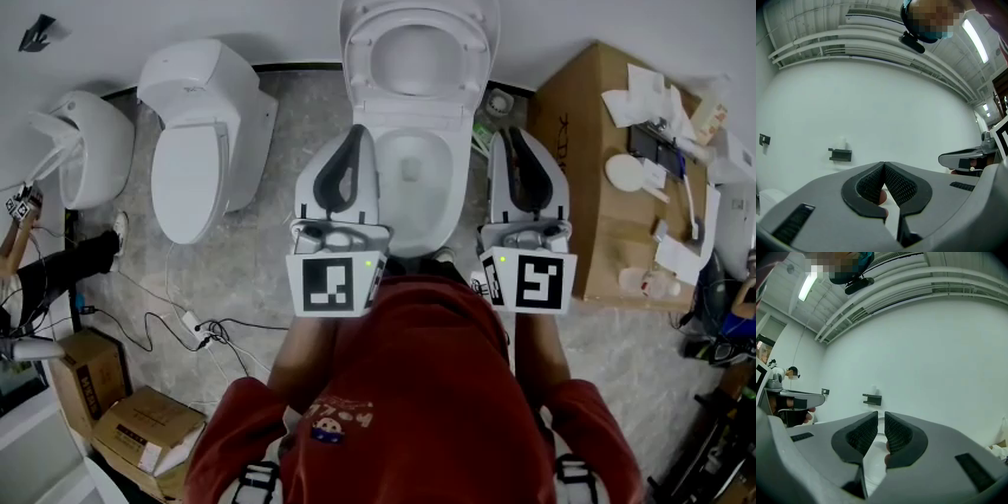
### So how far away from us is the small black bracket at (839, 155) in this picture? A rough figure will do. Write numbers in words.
fifty-two centimetres

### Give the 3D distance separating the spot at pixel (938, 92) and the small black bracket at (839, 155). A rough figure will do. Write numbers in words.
one hundred ninety-six centimetres

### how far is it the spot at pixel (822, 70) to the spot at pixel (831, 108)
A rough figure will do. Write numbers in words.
eighty centimetres

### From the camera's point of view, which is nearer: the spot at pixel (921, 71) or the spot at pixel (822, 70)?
the spot at pixel (822, 70)

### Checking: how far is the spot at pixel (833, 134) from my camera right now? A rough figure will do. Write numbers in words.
fifty-eight centimetres

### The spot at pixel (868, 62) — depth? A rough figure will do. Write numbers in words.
one hundred six centimetres

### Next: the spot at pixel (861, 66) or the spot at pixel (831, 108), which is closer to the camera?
the spot at pixel (831, 108)

